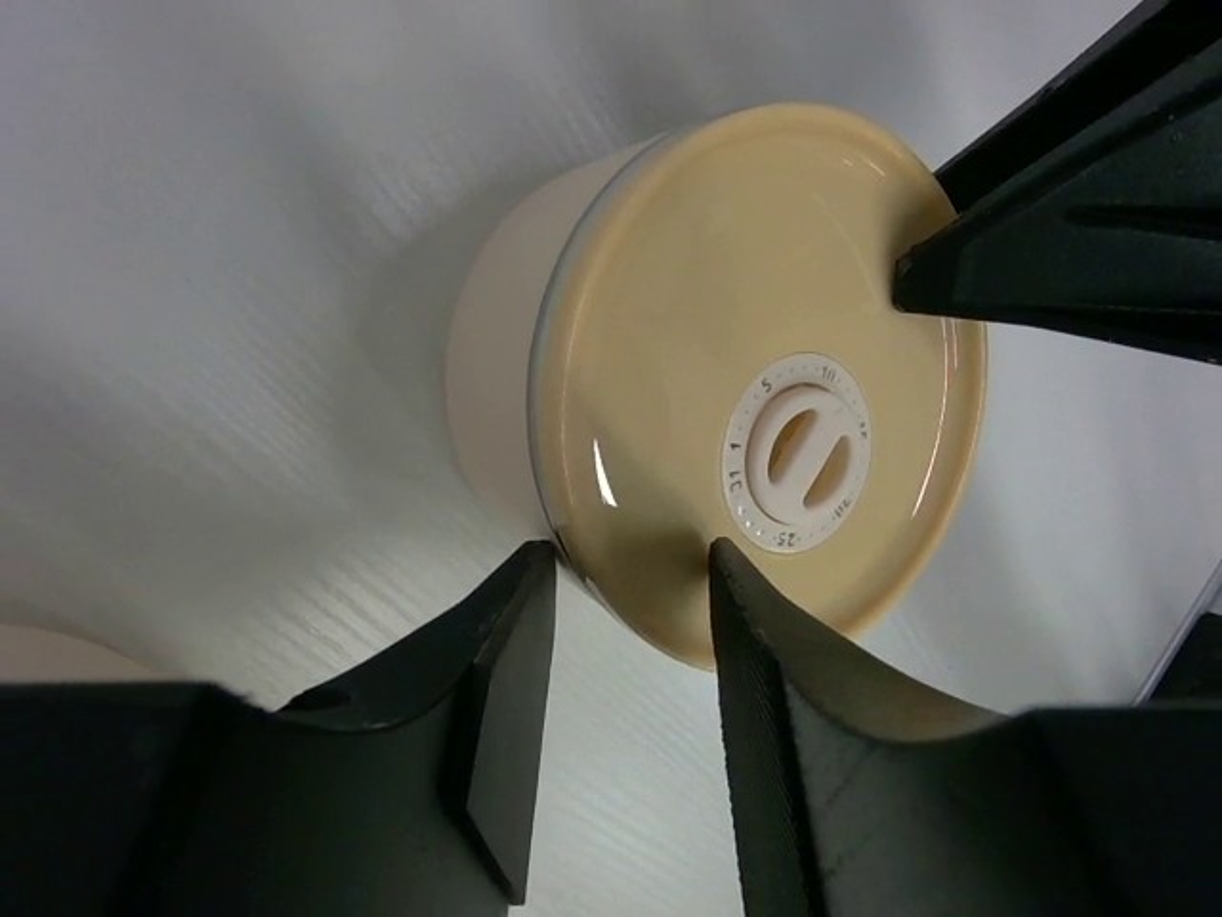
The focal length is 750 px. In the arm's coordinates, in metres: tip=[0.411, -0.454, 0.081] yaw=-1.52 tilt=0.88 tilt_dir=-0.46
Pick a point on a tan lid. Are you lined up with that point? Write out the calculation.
Tan lid: at (736, 262)
Spot straight below the gripper: (625, 555)
Offset right in the image ≈ 0.015 m
Offset up in the image ≈ 0.056 m
Image right, in the arm's axes = (cos(yaw), sin(yaw)) = (cos(-1.52), sin(-1.52)) = (0.051, -0.999)
Image up, in the arm's axes = (-sin(yaw), cos(yaw)) = (0.999, 0.051)
Move = offset right * image right + offset up * image up = 0.015 * (0.051, -0.999) + 0.056 * (0.999, 0.051) = (0.057, -0.012) m
Goal = tip + move = (0.411, -0.454) + (0.057, -0.012) = (0.468, -0.466) m
Distance to move = sqrt(0.057^2 + (-0.012)^2) = 0.058 m
Lined up (within 0.02 m)? 0.058 >= 0.02, so no
